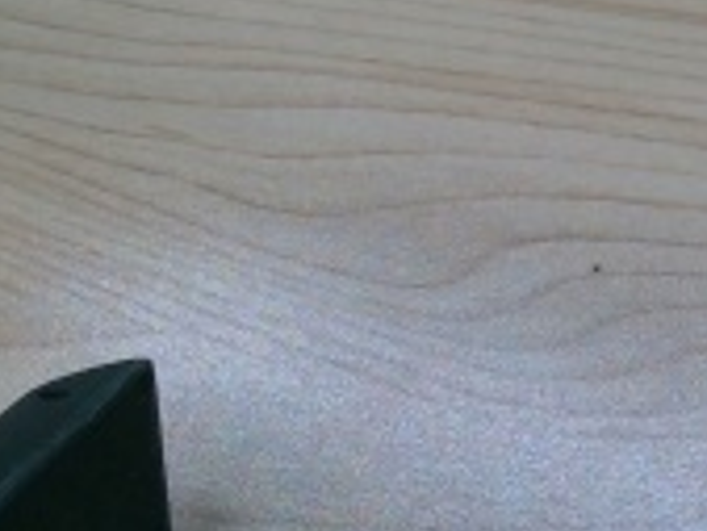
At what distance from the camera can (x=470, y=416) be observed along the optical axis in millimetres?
129

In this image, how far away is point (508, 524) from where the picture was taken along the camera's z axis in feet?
0.391

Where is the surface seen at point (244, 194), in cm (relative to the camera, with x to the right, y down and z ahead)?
(-1.7, -1.1, 15.3)

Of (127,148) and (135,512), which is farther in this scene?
(127,148)

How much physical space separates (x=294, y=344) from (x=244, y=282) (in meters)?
0.014

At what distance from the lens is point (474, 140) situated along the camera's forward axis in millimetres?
156

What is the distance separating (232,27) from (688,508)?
0.378ft

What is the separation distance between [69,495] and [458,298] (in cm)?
7.6

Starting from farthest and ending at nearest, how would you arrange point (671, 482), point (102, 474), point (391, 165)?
1. point (391, 165)
2. point (671, 482)
3. point (102, 474)

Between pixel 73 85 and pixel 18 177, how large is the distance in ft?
0.067

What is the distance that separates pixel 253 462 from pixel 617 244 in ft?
0.215

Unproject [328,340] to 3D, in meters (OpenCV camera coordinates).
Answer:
(-0.003, 0.011, 0.137)

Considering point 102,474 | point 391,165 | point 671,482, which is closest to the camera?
point 102,474

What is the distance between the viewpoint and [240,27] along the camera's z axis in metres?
0.173

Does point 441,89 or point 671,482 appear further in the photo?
point 441,89

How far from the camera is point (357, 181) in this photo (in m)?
0.152

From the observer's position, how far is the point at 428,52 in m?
0.167

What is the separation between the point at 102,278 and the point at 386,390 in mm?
48

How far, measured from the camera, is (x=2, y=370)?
0.139m

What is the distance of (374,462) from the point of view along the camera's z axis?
126 mm

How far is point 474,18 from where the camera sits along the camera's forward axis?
0.171 meters

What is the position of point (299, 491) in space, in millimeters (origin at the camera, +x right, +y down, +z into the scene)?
(-7, 31, 125)

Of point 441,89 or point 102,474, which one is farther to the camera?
point 441,89
